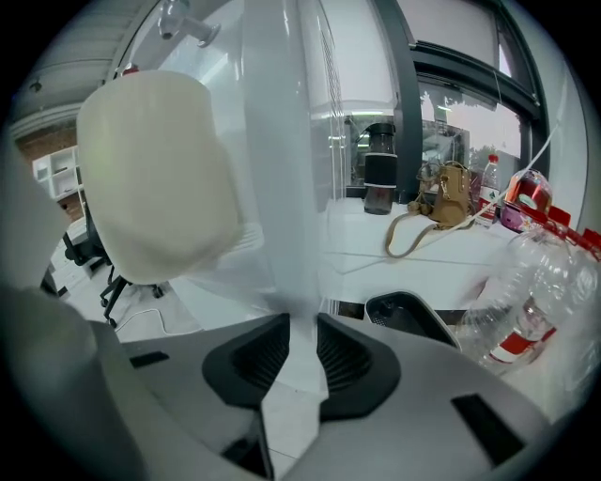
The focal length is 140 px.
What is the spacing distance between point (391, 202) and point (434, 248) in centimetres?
18.4

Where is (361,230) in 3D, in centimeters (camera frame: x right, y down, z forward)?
(16.1, -3.5, 37.6)

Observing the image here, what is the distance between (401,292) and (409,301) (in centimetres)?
3.8

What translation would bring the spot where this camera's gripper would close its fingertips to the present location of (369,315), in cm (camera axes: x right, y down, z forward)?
(19.3, 14.9, 24.7)

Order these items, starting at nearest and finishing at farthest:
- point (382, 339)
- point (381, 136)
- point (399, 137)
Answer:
point (382, 339) < point (381, 136) < point (399, 137)

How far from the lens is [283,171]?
0.236 feet

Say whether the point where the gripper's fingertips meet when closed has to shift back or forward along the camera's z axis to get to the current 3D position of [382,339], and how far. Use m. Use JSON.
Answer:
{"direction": "back", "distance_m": 0.050}

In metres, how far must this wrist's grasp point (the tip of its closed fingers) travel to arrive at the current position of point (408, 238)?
0.360

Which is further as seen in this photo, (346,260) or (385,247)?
(346,260)

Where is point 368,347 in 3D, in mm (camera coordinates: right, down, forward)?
(29, 47, 52)

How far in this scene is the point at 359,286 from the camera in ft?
1.348

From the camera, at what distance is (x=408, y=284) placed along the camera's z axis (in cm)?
35.1

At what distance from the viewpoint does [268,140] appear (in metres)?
0.065

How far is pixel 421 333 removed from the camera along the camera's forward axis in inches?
10.82

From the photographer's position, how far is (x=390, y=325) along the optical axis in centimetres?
32.4

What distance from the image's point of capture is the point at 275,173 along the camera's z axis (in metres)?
0.073

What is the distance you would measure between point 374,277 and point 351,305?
13.0cm

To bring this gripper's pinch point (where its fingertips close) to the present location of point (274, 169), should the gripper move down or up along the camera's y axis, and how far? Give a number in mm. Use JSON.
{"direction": "up", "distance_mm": 94}

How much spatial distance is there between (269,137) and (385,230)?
1.221 ft

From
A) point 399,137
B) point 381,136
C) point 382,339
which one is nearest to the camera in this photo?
point 382,339

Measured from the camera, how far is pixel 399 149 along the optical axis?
416mm

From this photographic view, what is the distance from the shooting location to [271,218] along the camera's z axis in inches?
3.31

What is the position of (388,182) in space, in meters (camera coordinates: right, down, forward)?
(0.251, -0.179, 0.363)

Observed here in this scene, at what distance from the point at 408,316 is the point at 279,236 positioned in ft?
1.491

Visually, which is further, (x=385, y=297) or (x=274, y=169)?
(x=385, y=297)

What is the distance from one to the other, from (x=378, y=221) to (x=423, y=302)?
0.859 ft
